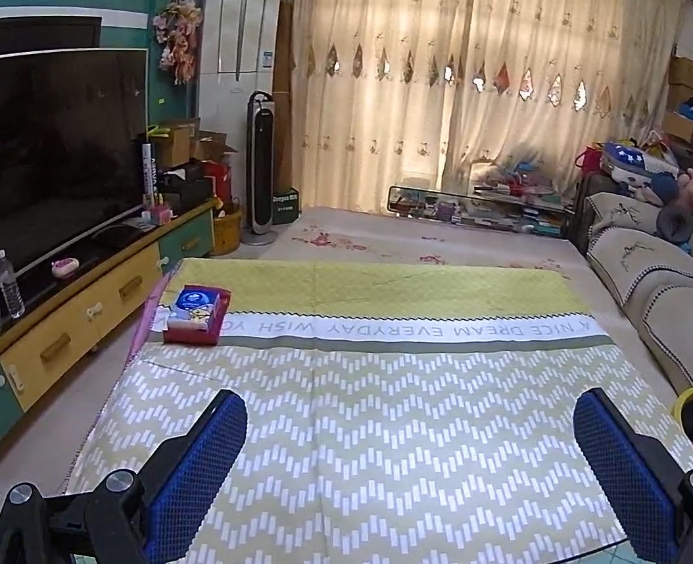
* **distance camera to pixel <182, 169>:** 202.5 cm
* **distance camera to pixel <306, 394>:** 38.5 cm
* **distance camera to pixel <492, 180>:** 274.0 cm
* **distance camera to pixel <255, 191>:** 252.1 cm
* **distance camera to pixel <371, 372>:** 42.2 cm
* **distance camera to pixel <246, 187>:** 255.5 cm
